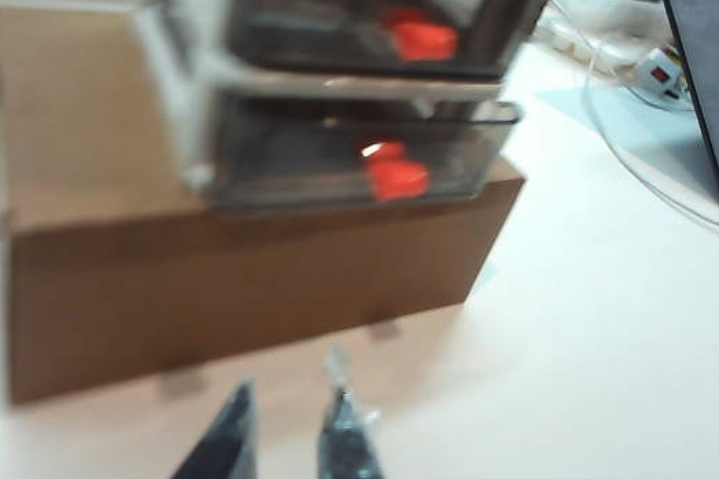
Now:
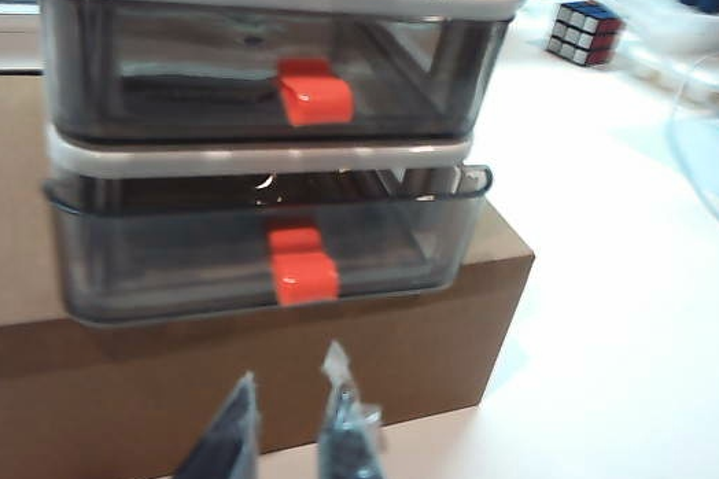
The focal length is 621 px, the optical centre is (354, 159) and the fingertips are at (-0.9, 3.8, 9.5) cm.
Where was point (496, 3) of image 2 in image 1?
out of view
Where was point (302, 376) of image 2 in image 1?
[352, 271]
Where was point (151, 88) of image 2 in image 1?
[288, 25]
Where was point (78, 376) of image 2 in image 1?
[201, 262]
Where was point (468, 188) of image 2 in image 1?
[500, 119]
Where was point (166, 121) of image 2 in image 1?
[306, 52]
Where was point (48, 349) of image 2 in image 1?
[183, 238]
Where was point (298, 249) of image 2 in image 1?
[389, 158]
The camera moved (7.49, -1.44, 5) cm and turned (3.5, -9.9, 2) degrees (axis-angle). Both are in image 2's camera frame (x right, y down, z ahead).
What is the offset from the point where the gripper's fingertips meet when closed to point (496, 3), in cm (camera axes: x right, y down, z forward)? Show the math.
Same point in image 1: out of view, so can't triangulate
Depth by eye ≈ 19.5 cm
Right of the camera = (x - centre x) × depth / focal length = (496 - 354) × 19.5 / 621 = 4.5 cm
Down from the camera = (y - centre y) × depth / focal length = (3 - 159) × 19.5 / 621 = -4.9 cm
Offset = (right, down, depth) - fingertips = (4.5, -4.9, 19.5) - (-0.9, 3.8, 9.5) = (5.4, -8.7, 10.0) cm
Between the fingers? no
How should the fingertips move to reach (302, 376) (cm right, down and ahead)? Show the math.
Same point in image 1: (352, 271)
Lens distortion: small
Without the rotation = (352, 271) rotated by (-3.5, 9.9, -2) degrees = (466, 311)
Parallax in x = 466 - 302 = 164 px
Pixels from centre = 466 - 354 = 112 px
Depth = (focal length × move right - pixels from centre × move ahead) / parallax = (621 × 7.49 - 112 × 5) / 164 = (4651.29 - 560) / 164 = 4091.29 / 164 = 24.9 cm
Right of the camera = (x - centre x) × depth / focal length = (302 - 354) × 24.9 / 621 = -2.1 cm
Down from the camera = (y - centre y) × depth / focal length = (376 - 159) × 24.9 / 621 = 8.7 cm
Offset = (right, down, depth) - fingertips = (-2.1, 8.7, 24.9) - (-0.9, 3.8, 9.5) = (-1.2, 4.9, 15.4) cm
Between the fingers? no
